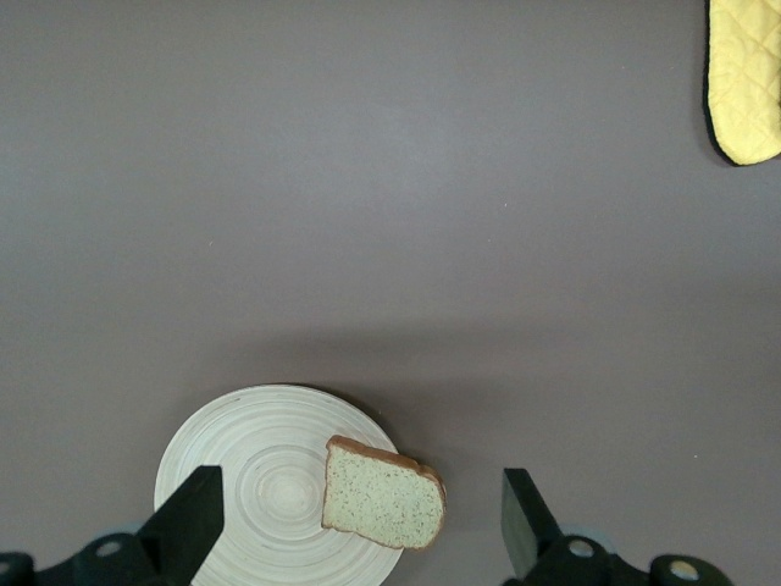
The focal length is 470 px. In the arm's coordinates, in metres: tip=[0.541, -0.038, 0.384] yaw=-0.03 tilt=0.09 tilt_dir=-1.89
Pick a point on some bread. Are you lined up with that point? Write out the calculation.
Bread: at (383, 497)
Where the gripper would land: (393, 294)
Error right in the image ≈ -0.014 m
Error up in the image ≈ -0.220 m
Image right, in the arm's axes = (cos(yaw), sin(yaw)) = (cos(-0.03), sin(-0.03)) = (1.000, -0.030)
Image up, in the arm's axes = (-sin(yaw), cos(yaw)) = (0.030, 1.000)
Move = error right · image right + error up · image up = -0.014 · (1.000, -0.030) + (-0.220) · (0.030, 1.000) = (-0.021, -0.220) m
Goal = tip + move = (0.541, -0.038) + (-0.021, -0.220) = (0.520, -0.258) m
Distance to move = √((-0.021)² + (-0.220)²) = 0.221 m
Lined up (within 0.02 m)? 0.221 ≥ 0.02, so no
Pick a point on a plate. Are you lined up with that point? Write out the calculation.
Plate: at (266, 434)
Where the gripper would land: (393, 294)
Error right in the image ≈ -0.153 m
Error up in the image ≈ -0.161 m
Image right, in the arm's axes = (cos(yaw), sin(yaw)) = (cos(-0.03), sin(-0.03)) = (1.000, -0.030)
Image up, in the arm's axes = (-sin(yaw), cos(yaw)) = (0.030, 1.000)
Move = error right · image right + error up · image up = -0.153 · (1.000, -0.030) + (-0.161) · (0.030, 1.000) = (-0.158, -0.156) m
Goal = tip + move = (0.541, -0.038) + (-0.158, -0.156) = (0.383, -0.194) m
Distance to move = √((-0.158)² + (-0.156)²) = 0.222 m
Lined up (within 0.02 m)? 0.222 ≥ 0.02, so no
